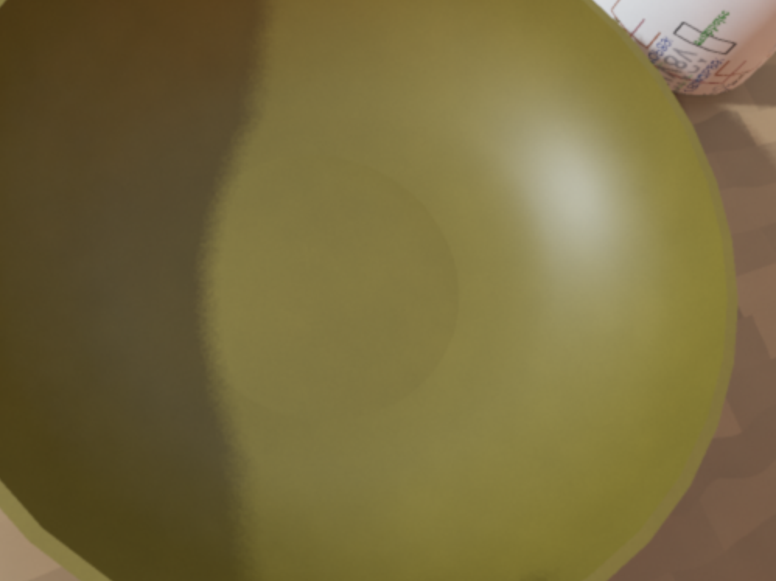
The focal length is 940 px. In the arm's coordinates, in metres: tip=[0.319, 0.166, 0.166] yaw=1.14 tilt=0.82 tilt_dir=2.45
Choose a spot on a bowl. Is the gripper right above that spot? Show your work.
Bowl: pixel (319, 252)
Spot straight below the gripper: (282, 576)
Gap right in the picture: about 0.007 m
Gap up in the picture: about 0.086 m
Picture right, in the arm's axes = (cos(yaw), sin(yaw)) = (cos(1.14), sin(1.14)) = (0.418, 0.909)
Picture up, in the arm's axes = (-sin(yaw), cos(yaw)) = (-0.909, 0.418)
Move = gap right * picture right + gap up * picture up = 0.007 * (0.418, 0.909) + 0.086 * (-0.909, 0.418) = (-0.075, 0.042) m
Target = tip + move = (0.319, 0.166) + (-0.075, 0.042) = (0.244, 0.208) m
Length of the move = sqrt((-0.075)^2 + 0.042^2) = 0.086 m
Lined up (within 0.02 m)? 0.086 >= 0.02, so no
